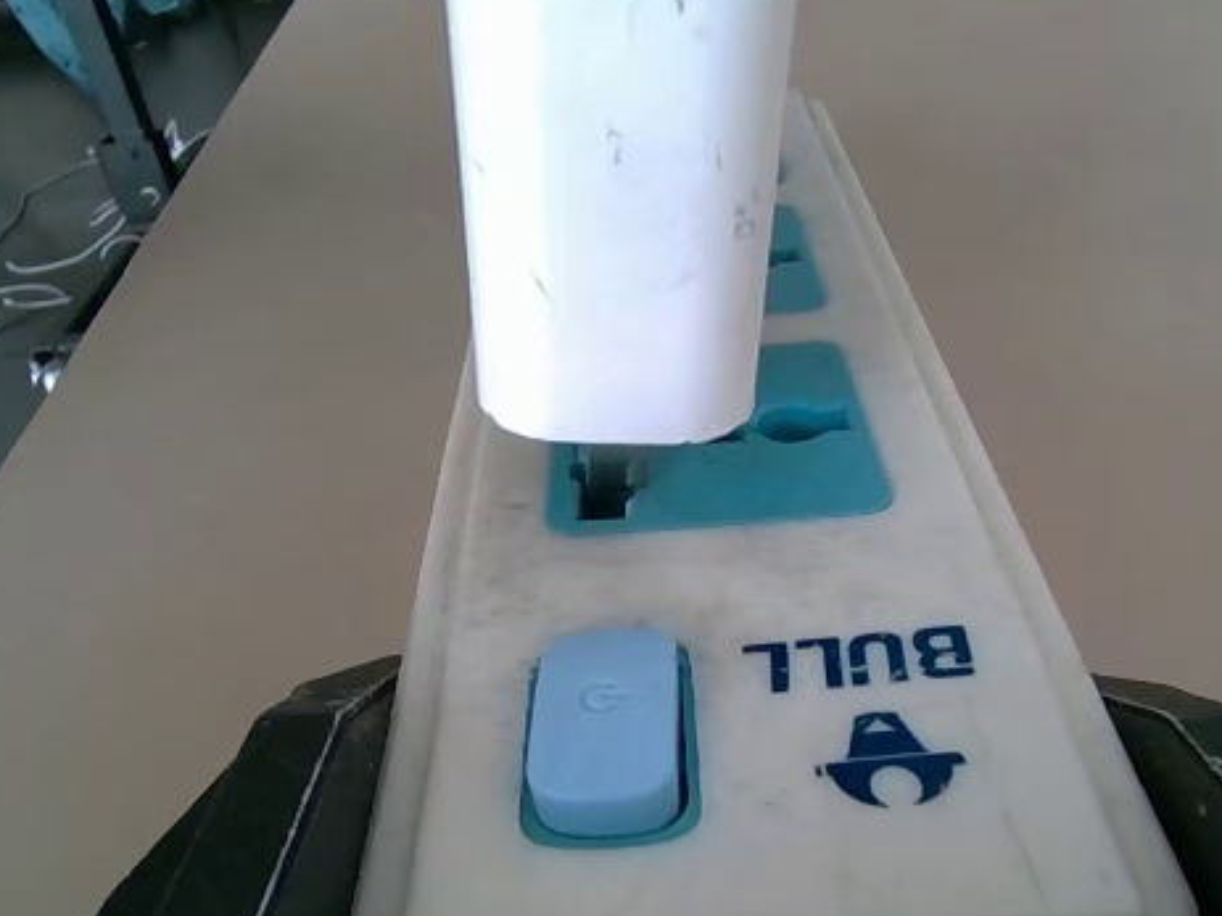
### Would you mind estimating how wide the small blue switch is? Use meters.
0.011 m

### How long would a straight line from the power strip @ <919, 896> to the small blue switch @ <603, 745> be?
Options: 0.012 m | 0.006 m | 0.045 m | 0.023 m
0.023 m

